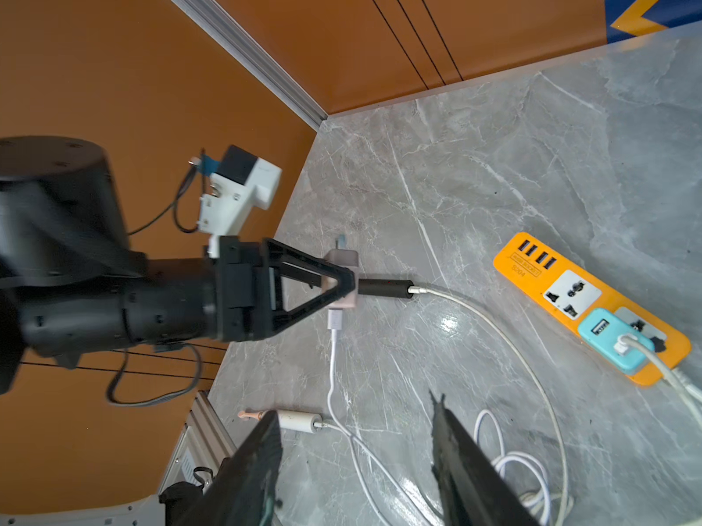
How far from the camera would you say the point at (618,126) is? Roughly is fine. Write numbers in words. Thirty-two centimetres.
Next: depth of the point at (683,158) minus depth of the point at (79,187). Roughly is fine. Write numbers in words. Twelve centimetres.
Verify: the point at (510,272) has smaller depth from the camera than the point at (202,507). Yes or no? No.
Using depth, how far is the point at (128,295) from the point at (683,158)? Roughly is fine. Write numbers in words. Forty-eight centimetres.
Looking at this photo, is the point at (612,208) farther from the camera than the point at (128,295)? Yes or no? Yes.
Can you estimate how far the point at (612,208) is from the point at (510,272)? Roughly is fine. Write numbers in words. Twelve centimetres.
